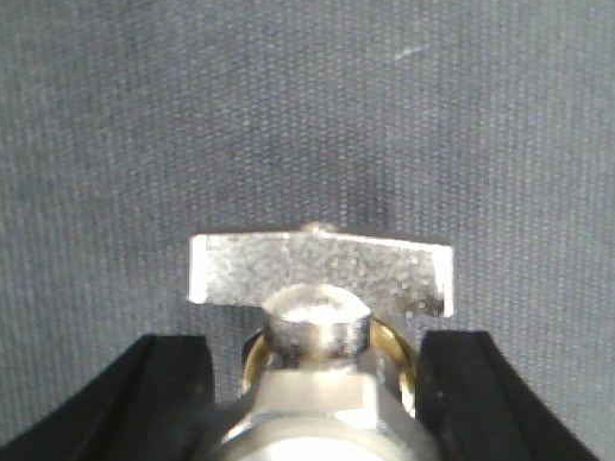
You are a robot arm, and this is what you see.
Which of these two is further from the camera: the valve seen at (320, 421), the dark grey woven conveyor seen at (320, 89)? The dark grey woven conveyor
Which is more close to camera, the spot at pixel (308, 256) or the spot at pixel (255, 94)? The spot at pixel (308, 256)
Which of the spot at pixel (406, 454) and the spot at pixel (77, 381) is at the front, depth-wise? The spot at pixel (406, 454)
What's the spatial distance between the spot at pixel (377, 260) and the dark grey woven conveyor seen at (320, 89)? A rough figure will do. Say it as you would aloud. Two inches
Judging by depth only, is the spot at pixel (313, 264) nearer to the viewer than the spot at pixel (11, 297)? Yes
